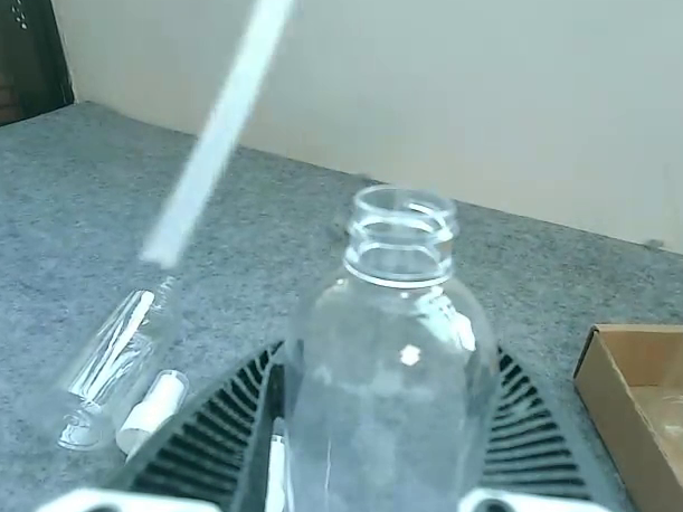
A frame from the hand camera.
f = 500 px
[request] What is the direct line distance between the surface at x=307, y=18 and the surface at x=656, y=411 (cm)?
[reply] I get 41.6 centimetres.
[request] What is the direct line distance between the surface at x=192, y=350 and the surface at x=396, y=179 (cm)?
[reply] I get 28.0 centimetres.
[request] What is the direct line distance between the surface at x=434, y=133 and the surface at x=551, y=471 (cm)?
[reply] I get 39.5 centimetres.
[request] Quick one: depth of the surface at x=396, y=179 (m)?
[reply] I'd estimate 0.504 metres.
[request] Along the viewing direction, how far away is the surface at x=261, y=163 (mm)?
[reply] 543 millimetres.
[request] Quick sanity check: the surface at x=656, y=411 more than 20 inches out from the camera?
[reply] no
